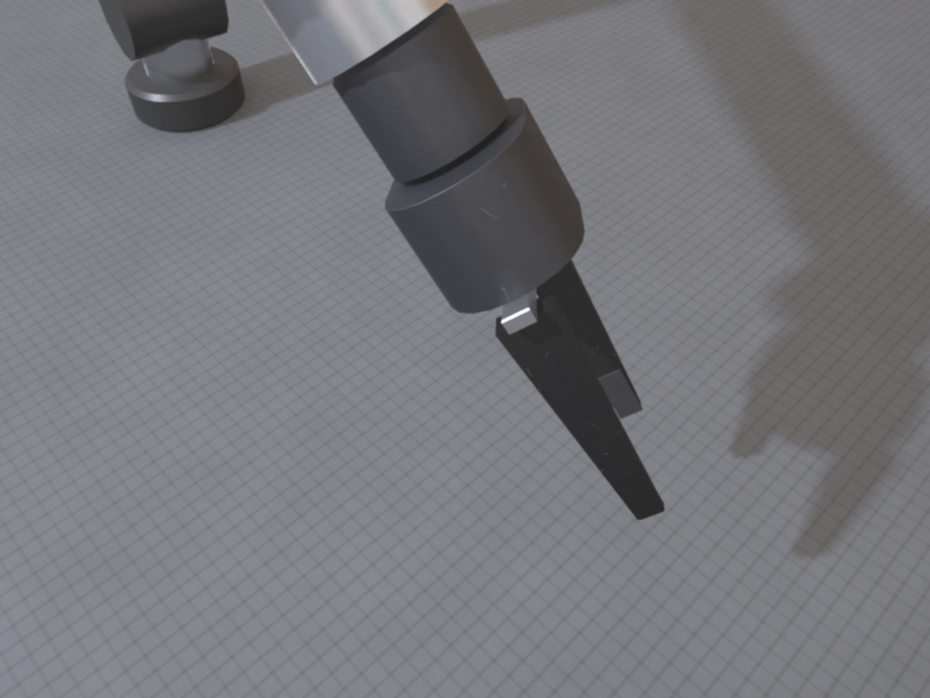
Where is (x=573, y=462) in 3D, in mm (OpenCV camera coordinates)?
(61, 64, 441)

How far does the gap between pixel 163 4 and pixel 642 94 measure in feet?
1.356

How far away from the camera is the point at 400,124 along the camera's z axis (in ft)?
0.822

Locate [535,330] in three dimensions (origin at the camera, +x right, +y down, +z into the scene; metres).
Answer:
(0.024, -0.006, 0.262)

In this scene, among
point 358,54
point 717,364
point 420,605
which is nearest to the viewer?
point 358,54

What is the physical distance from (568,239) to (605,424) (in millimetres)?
70

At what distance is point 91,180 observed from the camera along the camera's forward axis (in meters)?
0.628

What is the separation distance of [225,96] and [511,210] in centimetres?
50.8

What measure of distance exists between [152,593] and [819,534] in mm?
344

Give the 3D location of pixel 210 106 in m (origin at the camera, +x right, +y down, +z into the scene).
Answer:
(-0.217, -0.206, 0.665)

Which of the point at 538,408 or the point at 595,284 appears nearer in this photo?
the point at 538,408

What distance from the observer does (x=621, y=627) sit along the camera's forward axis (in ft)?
1.234

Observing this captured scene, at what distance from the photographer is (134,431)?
0.458m

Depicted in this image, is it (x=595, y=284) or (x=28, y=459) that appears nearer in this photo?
(x=28, y=459)

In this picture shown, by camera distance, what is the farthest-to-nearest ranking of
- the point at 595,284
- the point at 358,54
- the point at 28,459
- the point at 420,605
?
the point at 595,284 > the point at 28,459 > the point at 420,605 > the point at 358,54

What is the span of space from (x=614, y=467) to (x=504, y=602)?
12.5cm

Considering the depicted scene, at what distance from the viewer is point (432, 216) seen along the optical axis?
25.0 cm

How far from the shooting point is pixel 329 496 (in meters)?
0.427

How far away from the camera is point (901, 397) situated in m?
0.472

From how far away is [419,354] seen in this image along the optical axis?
1.632ft

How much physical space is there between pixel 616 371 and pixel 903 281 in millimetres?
303

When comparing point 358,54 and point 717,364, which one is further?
point 717,364

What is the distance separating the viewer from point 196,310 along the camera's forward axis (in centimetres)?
52.6
